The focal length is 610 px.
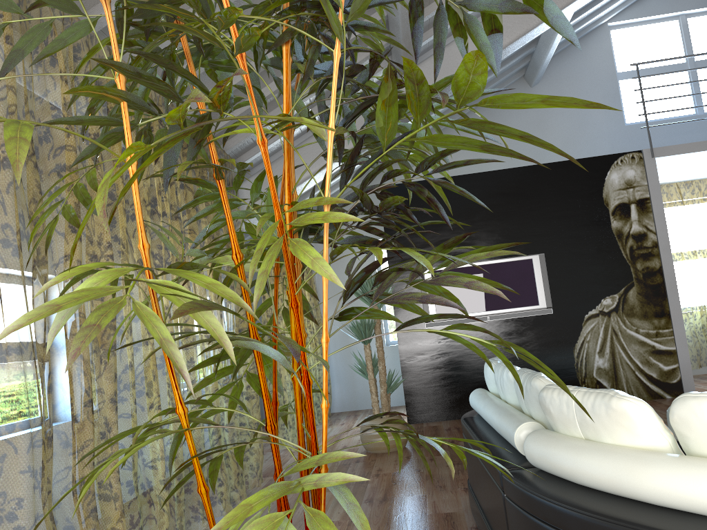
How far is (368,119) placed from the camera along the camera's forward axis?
1.18 meters

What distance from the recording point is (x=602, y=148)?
8231mm

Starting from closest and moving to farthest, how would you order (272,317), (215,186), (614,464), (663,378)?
1. (215,186)
2. (272,317)
3. (614,464)
4. (663,378)

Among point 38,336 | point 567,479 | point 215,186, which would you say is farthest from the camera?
point 38,336

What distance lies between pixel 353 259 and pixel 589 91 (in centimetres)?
827

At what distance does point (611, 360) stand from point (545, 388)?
491 centimetres

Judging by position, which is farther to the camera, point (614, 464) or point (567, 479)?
point (567, 479)

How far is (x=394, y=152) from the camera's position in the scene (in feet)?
4.12

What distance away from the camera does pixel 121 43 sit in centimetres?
109

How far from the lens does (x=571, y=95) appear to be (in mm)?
8347

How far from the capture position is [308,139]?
5272 mm

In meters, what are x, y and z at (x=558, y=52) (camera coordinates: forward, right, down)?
(8.35, 2.79, -2.91)

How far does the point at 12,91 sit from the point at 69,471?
6.64 m

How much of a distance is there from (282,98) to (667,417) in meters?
3.61

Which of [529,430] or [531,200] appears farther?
[531,200]

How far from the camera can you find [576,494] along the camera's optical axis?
1665mm

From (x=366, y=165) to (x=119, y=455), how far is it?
24.8 inches

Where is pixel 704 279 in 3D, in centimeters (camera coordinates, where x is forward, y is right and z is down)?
(1245, 714, 30)

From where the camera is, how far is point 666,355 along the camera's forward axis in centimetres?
630

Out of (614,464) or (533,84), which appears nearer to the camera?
(614,464)

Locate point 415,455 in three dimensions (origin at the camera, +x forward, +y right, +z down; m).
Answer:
(4.91, 0.50, 1.53)

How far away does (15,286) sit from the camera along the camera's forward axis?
6108mm

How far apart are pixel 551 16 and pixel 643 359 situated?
19.7 feet
